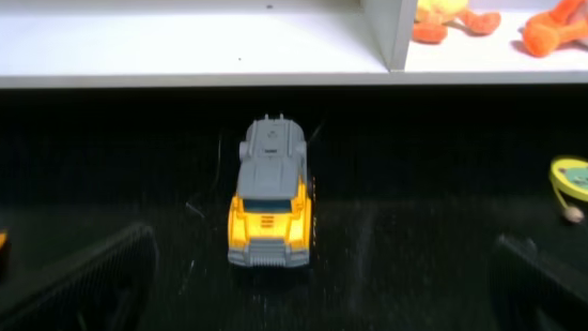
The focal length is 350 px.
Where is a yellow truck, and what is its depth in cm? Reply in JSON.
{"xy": [272, 204], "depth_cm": 22.8}
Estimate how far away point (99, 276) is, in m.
0.075
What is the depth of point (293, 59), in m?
0.314
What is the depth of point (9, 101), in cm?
42.9
